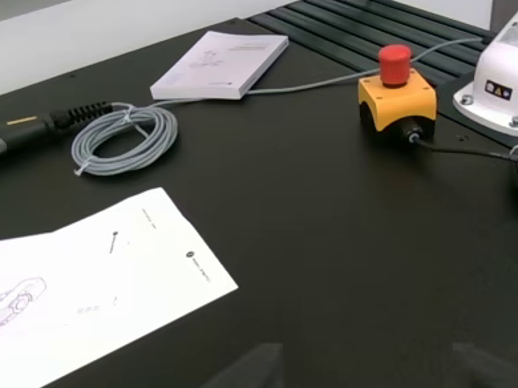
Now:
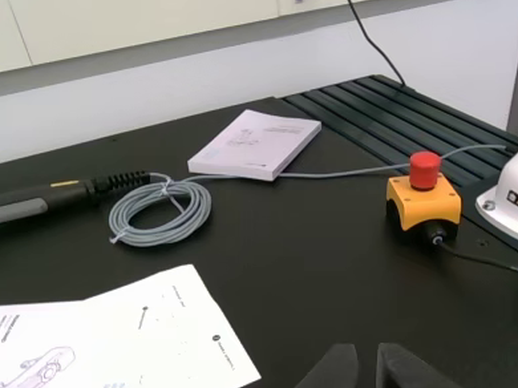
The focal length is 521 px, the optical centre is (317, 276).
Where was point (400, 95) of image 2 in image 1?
[371, 4]
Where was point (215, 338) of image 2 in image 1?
[189, 254]
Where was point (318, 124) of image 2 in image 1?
[284, 38]
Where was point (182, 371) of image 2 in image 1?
[157, 288]
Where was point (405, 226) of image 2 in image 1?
[379, 127]
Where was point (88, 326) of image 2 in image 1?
[58, 256]
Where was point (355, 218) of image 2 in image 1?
[328, 127]
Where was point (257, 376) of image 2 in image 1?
[234, 286]
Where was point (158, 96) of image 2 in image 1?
[115, 26]
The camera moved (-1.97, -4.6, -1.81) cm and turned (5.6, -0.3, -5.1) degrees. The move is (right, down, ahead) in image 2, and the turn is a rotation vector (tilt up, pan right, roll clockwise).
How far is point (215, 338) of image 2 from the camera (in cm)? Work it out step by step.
In image 1: (189, 254)
Lens distortion: small
Corrected for the turn = (189, 254) rotated by (-5.6, 0.3, 5.1) degrees = (192, 294)
Disparity in y = 294 - 338 = -44 px
Pixels from centre = 294 - 276 = 18 px
Depth = (focal length * move down - pixels from centre * move ahead) / disparity = (521 * (-4.6) - 18 * (-1.81)) / (-44) = (-2396.6 - (-32.58)) / (-44) = -2364.02 / (-44) = 53.7 cm
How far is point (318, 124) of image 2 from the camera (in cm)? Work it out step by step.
In image 1: (284, 38)
Lens distortion: small
Corrected for the turn = (284, 38) rotated by (-5.6, 0.3, 5.1) degrees = (306, 95)
Disparity in y = 95 - 124 = -29 px
Pixels from centre = 95 - 276 = -181 px
Depth = (focal length * move down - pixels from centre * move ahead) / disparity = (521 * (-4.6) - (-181) * (-1.81)) / (-29) = (-2396.6 - 327.61) / (-29) = -2724.21 / (-29) = 93.9 cm
